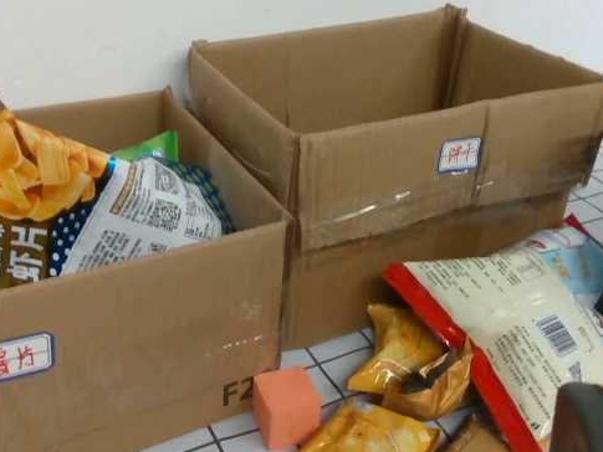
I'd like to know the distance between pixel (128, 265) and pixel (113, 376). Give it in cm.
around 7.8 cm
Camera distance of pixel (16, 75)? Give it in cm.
around 55.7 cm
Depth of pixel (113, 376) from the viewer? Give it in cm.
around 43.8 cm
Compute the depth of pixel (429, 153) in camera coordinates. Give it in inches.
around 20.4 in
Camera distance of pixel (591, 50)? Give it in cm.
around 84.8 cm
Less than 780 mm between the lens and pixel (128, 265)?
yes
